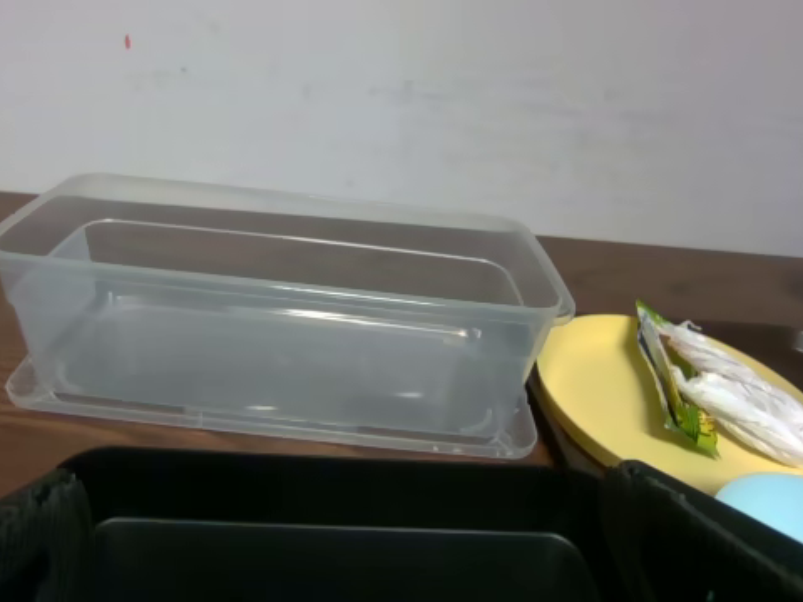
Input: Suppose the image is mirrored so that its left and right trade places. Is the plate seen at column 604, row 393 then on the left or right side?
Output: left
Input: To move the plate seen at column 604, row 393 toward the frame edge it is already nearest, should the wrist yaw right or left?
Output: left
